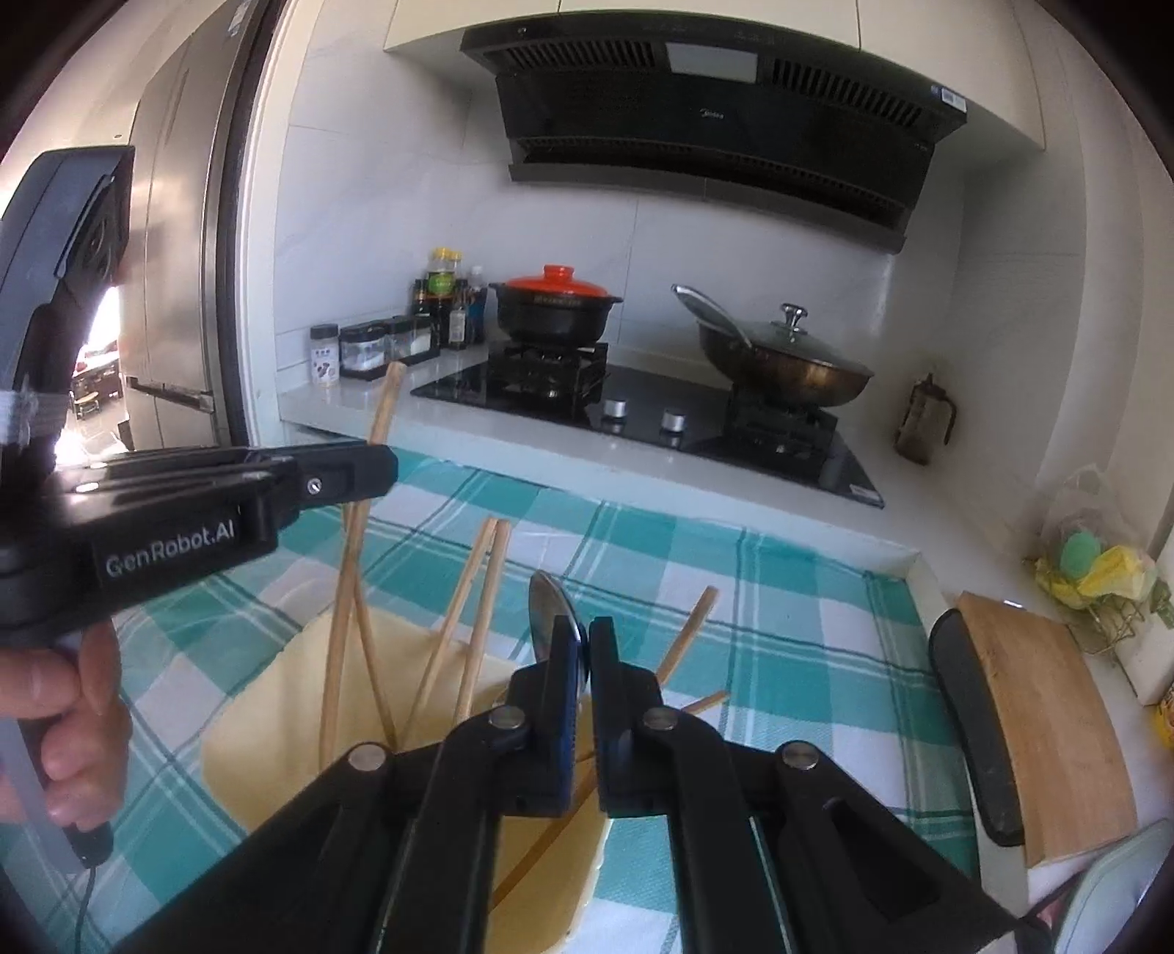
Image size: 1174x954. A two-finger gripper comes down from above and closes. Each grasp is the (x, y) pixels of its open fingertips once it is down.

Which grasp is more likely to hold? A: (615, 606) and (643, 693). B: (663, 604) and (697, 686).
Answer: B

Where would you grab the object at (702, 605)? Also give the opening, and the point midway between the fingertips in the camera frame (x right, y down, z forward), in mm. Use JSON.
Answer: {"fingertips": [[659, 628], [705, 664]], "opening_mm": 30, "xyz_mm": [48, 66, 204]}

